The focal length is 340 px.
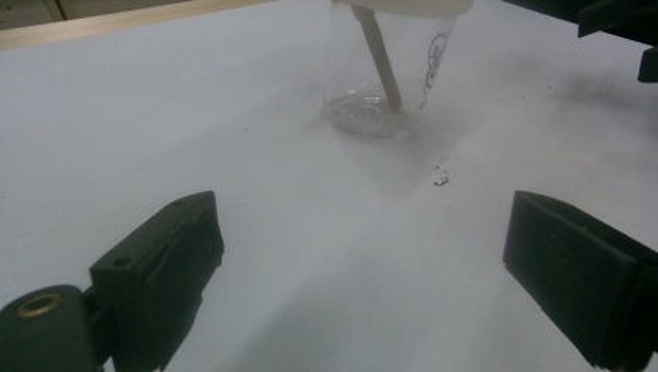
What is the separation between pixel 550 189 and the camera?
0.704 feet

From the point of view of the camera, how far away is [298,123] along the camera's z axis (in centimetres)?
23.5

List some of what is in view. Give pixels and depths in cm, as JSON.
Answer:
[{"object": "cup", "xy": [384, 86], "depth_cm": 19.8}]

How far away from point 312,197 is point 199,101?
0.120m

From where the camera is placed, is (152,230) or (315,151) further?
(315,151)

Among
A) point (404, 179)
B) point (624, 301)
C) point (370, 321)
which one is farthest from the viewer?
point (404, 179)

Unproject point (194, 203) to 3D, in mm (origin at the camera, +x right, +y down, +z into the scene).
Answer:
(-34, 4, 85)

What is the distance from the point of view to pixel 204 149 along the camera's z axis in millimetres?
206

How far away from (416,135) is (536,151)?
88 millimetres

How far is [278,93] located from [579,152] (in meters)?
0.229

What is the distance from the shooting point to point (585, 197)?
21.3 cm

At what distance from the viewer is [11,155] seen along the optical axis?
0.612 ft

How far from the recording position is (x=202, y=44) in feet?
0.997

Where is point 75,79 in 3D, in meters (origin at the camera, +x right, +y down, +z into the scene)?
(-0.185, -0.078, 0.243)

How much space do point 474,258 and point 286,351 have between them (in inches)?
4.05

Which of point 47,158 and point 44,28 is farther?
point 44,28

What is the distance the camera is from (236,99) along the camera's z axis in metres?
0.247

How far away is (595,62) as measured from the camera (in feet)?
1.216
